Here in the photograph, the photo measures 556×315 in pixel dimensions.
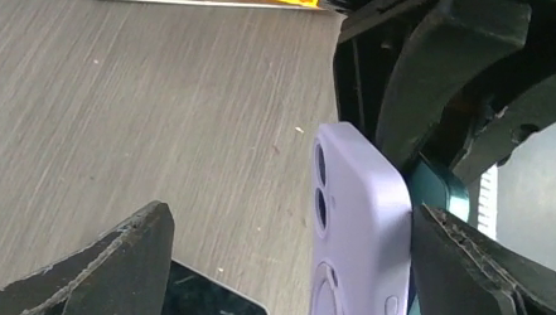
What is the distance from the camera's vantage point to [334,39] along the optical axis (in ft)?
1.959

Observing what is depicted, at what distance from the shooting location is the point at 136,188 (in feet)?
1.482

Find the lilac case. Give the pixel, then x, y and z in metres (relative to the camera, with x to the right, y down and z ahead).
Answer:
(354, 282), at (0.023, 0.038, 0.163)

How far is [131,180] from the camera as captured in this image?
45.3cm

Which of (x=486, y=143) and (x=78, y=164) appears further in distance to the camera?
(x=78, y=164)

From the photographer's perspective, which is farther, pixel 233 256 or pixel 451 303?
pixel 233 256

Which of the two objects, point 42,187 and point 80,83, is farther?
point 80,83

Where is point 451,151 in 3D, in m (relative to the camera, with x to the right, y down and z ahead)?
(0.058, -0.002, 0.177)

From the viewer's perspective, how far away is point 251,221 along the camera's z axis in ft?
1.558

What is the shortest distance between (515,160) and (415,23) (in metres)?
0.523

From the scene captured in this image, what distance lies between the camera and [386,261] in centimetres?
14.9

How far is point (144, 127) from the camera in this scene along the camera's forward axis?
1.561 ft

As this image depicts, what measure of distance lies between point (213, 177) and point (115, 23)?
0.172 meters

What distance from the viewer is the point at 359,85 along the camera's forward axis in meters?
0.194

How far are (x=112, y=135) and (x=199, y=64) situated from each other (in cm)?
11.1

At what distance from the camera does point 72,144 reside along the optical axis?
44.8 centimetres

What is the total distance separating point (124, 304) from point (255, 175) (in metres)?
0.387

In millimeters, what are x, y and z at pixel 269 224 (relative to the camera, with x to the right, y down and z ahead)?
(-7, 59, 479)
